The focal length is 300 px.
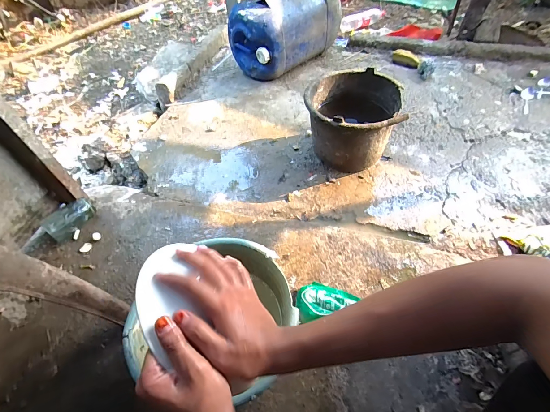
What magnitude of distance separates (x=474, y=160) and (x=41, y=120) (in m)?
2.087

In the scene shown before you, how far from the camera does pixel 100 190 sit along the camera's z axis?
103.7 centimetres

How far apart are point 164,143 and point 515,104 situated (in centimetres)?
141.8

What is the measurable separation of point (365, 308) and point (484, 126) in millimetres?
1148

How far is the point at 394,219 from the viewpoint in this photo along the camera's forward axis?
33.93 inches

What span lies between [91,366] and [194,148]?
0.763 m

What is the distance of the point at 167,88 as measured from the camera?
133.7 cm

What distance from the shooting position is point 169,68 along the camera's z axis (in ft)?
5.137

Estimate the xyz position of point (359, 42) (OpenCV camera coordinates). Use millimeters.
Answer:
(446, -862, 1557)

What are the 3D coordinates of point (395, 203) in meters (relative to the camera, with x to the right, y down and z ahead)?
(0.367, -0.006, 0.901)

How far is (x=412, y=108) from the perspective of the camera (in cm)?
121.5

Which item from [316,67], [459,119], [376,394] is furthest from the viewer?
[316,67]

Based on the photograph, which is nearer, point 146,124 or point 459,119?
point 459,119

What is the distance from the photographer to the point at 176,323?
11.98 inches

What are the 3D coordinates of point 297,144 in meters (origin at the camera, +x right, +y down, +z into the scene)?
(0.085, -0.228, 1.102)

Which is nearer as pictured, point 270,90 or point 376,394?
point 376,394

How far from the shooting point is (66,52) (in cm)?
224.8

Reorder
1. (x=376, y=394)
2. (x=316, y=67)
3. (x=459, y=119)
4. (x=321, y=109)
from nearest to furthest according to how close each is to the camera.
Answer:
(x=376, y=394) → (x=321, y=109) → (x=459, y=119) → (x=316, y=67)

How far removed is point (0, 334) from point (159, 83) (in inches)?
42.52

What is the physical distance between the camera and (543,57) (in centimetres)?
137.2

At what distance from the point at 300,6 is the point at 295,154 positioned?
717 millimetres

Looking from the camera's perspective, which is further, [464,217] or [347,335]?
[464,217]

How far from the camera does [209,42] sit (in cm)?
159.7
